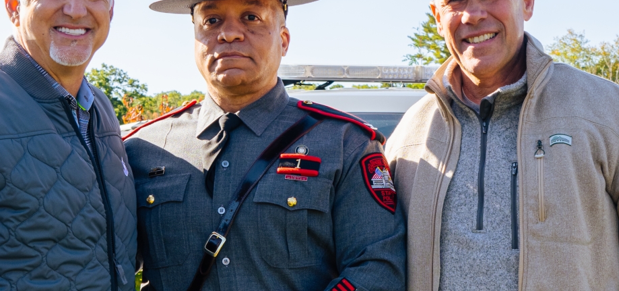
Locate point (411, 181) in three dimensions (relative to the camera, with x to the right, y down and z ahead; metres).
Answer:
(0.28, 0.10, 2.26)

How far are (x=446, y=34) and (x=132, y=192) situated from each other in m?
0.96

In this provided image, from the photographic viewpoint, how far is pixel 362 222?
2.16 m

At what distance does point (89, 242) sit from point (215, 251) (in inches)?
13.5

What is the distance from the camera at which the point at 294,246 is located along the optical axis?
85.6 inches

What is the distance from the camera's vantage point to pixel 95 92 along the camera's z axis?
237 cm

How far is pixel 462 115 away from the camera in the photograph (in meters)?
2.28

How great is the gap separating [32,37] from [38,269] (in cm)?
63

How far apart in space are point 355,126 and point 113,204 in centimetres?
72

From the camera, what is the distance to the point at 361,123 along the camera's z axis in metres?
2.36

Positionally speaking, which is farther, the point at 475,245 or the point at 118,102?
the point at 118,102

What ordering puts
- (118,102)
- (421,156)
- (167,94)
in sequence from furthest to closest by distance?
(167,94) > (118,102) > (421,156)

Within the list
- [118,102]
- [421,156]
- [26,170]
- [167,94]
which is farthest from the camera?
[167,94]

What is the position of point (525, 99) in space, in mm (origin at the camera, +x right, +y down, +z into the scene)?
(556, -118, 2163)

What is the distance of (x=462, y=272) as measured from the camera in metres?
2.11

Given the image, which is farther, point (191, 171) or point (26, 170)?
point (191, 171)

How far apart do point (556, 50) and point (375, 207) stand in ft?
127

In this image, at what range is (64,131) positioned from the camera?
204 cm

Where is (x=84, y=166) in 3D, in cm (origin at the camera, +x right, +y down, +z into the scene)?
(-54, 5, 200)

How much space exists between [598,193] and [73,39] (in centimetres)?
138

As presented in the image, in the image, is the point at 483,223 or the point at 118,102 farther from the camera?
the point at 118,102

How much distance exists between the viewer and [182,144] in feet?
7.90

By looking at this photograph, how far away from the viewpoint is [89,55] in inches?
86.4
